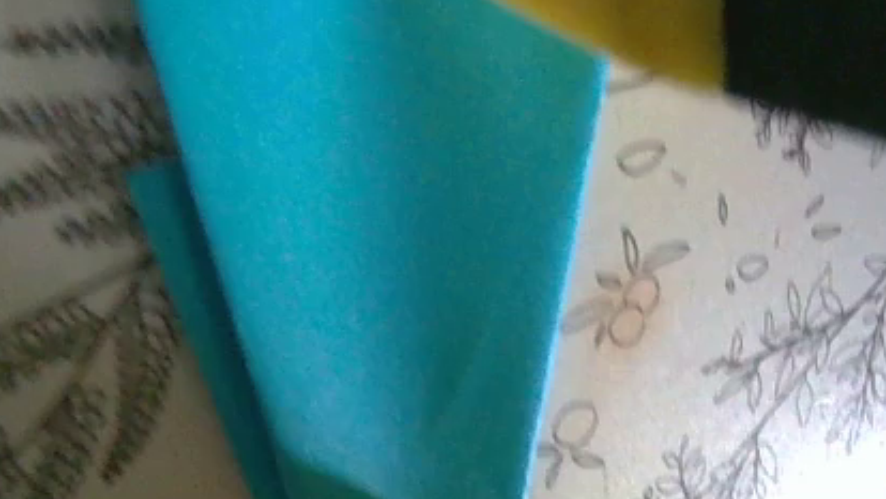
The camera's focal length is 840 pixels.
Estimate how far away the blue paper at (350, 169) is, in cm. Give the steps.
Actual size: about 3.9 cm
Endpoints: (199, 214), (597, 96)
Size in pixels = sqrt((597 - 199)^2 + (214 - 96)^2) = 415 px
Depth = focal length * actual size / size in pixels = 840 * 3.9 / 415 = 7.9 cm
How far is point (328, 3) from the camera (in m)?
0.067
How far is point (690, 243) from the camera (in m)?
0.098
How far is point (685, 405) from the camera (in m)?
0.104
